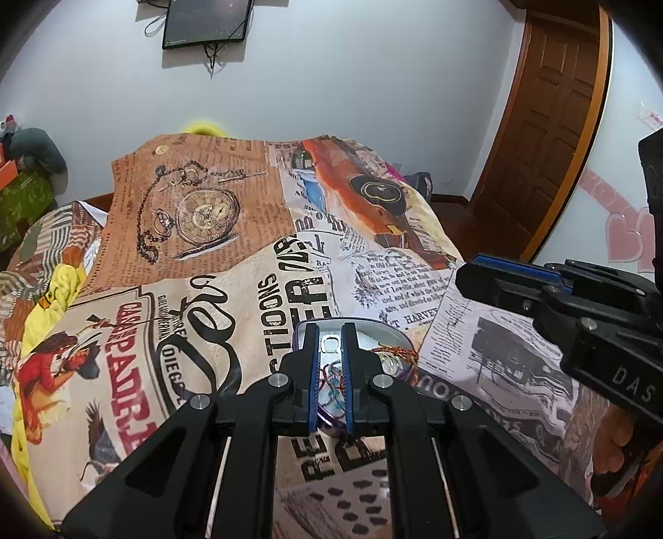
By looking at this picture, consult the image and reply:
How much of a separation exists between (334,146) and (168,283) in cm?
57.3

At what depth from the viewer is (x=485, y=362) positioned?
0.217 meters

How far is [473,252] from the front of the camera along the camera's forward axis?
1.544 meters

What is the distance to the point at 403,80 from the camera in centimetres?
115.7

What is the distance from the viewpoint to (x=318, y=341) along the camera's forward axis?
10.8 centimetres

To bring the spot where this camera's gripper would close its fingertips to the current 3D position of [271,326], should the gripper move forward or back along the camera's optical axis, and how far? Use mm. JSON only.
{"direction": "forward", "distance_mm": 86}

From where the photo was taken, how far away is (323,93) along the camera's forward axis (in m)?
1.111

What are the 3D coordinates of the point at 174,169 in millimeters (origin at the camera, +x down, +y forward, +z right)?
(-200, 421, -322)

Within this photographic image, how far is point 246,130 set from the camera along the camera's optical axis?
1.129 meters

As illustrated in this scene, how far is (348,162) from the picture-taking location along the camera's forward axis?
25.92 inches

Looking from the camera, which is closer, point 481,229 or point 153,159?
point 153,159

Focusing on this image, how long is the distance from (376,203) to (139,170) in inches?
21.90

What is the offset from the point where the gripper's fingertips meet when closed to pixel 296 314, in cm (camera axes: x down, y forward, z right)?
(1.0, 10.4, -3.3)

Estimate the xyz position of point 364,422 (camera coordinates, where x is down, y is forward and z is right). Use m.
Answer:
(0.046, 0.066, 0.010)

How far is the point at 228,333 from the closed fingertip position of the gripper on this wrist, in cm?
14.1

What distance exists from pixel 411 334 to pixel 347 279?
91 millimetres

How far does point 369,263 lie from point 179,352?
23.2 cm

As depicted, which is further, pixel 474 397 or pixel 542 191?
pixel 542 191

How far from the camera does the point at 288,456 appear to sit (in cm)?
13.5

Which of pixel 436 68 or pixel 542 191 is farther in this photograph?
pixel 542 191

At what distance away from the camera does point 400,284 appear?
0.288 m

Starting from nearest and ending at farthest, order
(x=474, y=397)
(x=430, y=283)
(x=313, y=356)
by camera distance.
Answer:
(x=313, y=356)
(x=474, y=397)
(x=430, y=283)

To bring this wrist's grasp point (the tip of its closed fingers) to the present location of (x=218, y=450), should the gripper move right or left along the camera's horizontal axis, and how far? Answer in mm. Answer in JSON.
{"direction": "left", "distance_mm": 35}

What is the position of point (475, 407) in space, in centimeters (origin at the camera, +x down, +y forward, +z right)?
(4.4, 6.1, 4.5)

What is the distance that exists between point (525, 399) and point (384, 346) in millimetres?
174

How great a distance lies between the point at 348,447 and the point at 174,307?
0.865 feet

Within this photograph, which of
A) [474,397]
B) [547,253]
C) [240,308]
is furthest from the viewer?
[547,253]
